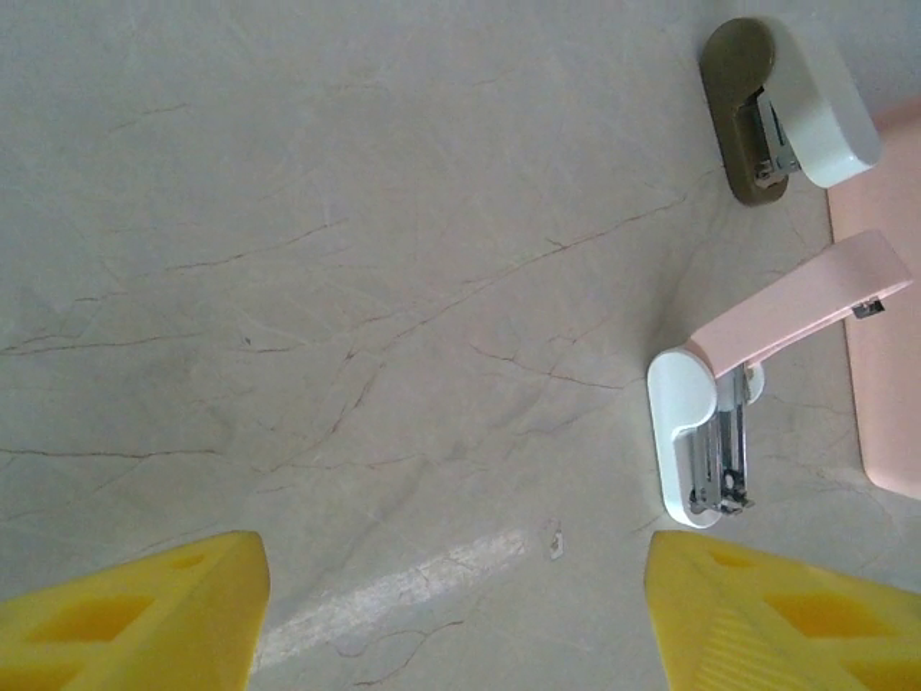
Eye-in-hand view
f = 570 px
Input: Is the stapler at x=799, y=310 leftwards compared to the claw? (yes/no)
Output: No.
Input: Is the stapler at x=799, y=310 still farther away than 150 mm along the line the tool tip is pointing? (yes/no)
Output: No.
